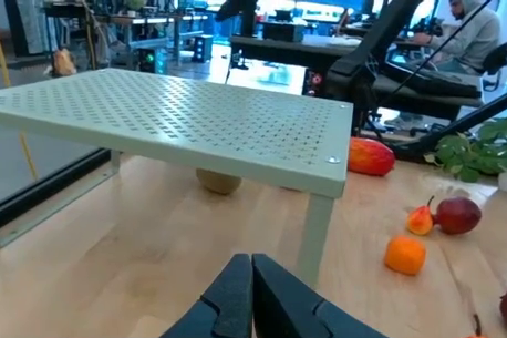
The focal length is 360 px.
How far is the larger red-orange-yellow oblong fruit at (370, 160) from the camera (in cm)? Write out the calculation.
Real size ≈ 5.8 cm
Edge pixels: (369, 174), (374, 139)
Apparent size = √((374 - 369)² + (174 - 139)²) = 35 px
Distance = focal length · real size / apparent size = 360 · 5.8 / 35 = 59.7 cm
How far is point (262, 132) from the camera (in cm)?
27.2
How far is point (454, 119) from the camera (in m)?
0.99
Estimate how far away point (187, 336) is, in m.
0.06
